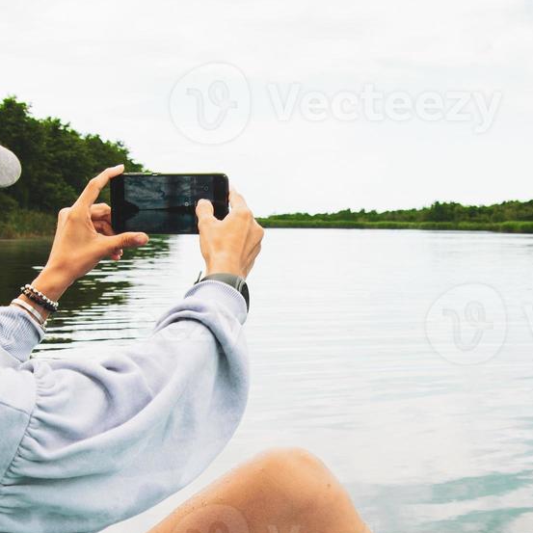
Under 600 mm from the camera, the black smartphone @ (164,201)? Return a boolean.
False
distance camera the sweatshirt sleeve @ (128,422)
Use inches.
37.7 in
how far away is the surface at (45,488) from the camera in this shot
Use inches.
36.7 in
